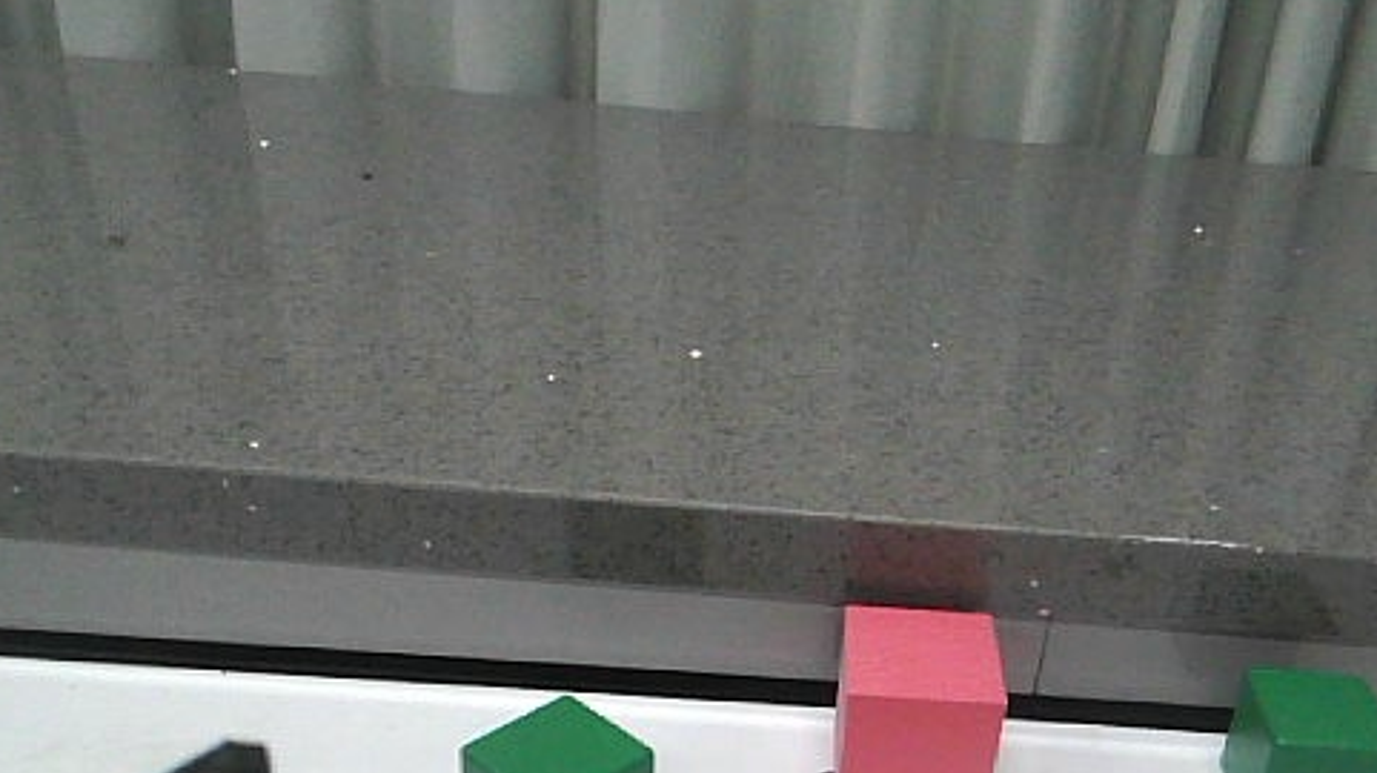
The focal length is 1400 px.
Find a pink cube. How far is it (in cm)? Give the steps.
Position in the image: (926, 671)
Endpoints: (840, 710), (1000, 721)
Span in pixels = √((1000 − 840)² + (721 − 710)²) = 160 px
Real span ≈ 5.8 cm
Depth = focal length × real span ÷ span in pixels = 1400 × 5.8 ÷ 160 = 50.8 cm
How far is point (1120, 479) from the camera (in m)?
0.596
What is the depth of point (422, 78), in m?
1.110
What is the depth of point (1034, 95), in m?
1.090
